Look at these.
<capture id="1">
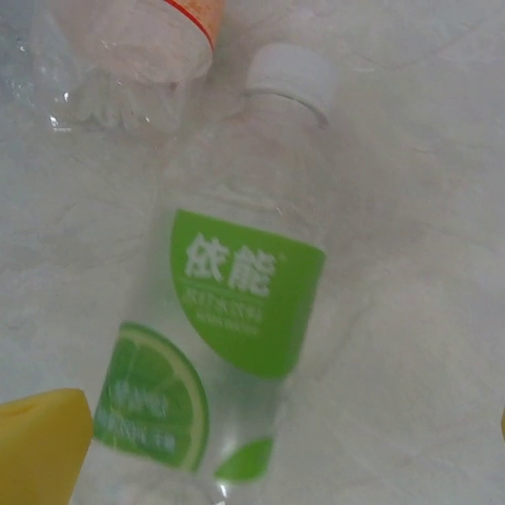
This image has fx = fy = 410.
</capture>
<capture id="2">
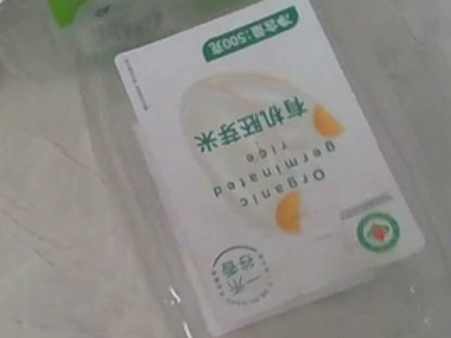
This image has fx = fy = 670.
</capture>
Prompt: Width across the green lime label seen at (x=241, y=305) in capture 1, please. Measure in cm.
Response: 4.1 cm

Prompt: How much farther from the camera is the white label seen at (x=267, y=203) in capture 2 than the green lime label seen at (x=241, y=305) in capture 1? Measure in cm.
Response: 6.8 cm

